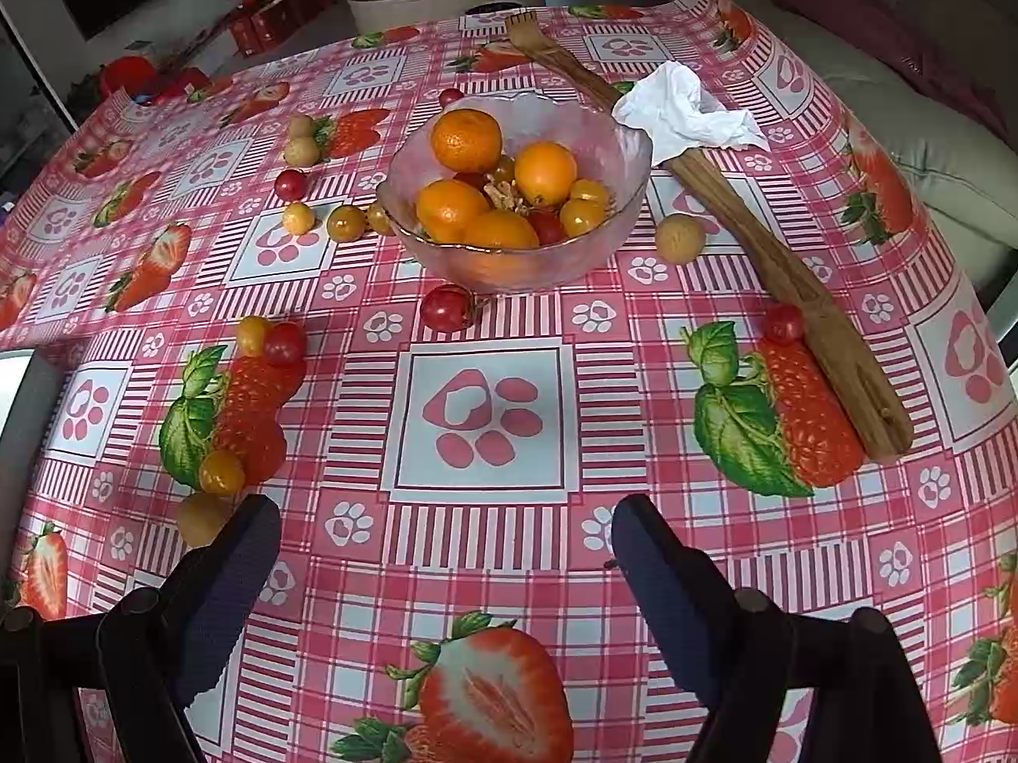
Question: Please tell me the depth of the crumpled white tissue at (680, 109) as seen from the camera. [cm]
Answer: I'd estimate 22.5 centimeters.

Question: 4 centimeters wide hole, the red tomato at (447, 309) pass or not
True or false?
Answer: True

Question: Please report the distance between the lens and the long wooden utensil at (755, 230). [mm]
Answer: 201 millimeters or so.

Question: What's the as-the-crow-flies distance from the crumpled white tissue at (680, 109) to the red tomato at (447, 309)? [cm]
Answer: Around 18.7 centimeters.

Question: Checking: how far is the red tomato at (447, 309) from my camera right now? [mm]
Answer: I'd estimate 203 millimeters.

